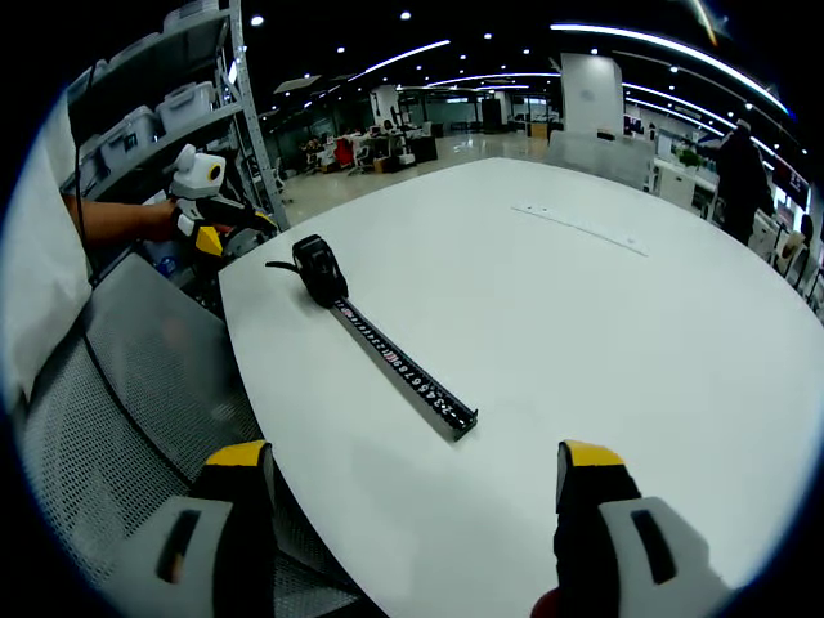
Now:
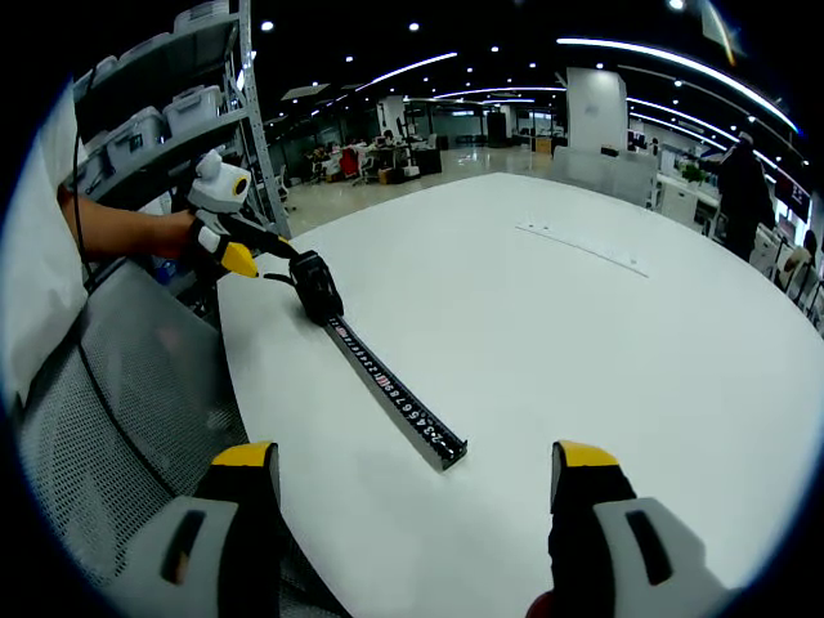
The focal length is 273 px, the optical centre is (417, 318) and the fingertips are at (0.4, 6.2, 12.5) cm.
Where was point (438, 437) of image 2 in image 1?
[448, 408]
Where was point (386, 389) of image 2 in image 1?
[395, 364]
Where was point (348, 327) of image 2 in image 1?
[353, 308]
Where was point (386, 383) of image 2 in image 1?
[395, 358]
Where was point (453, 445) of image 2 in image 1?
[463, 415]
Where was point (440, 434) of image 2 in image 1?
[451, 406]
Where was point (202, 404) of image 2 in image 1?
[210, 392]
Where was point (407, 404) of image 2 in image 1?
[416, 378]
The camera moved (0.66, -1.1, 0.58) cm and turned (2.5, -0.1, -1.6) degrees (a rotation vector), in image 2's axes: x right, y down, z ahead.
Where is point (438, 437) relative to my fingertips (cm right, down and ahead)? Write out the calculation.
In image 1: (448, 408)
Lens distortion: too large to triangulate
Estimated depth ~ 19.7 cm
Right of the camera ~ 1.7 cm
Down from the camera ~ 9.2 cm
Offset = (right, down, depth) - fingertips = (1.7, 9.2, 19.7) - (0.4, 6.2, 12.5) = (1.3, 3.0, 7.2) cm
Between the fingers? no
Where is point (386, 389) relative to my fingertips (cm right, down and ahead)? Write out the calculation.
In image 1: (395, 364)
Lens distortion: too large to triangulate
Estimated depth ~ 24.3 cm
Right of the camera ~ -2.8 cm
Down from the camera ~ 6.5 cm
Offset = (right, down, depth) - fingertips = (-2.8, 6.5, 24.3) - (0.4, 6.2, 12.5) = (-3.2, 0.3, 11.8) cm
Between the fingers? no
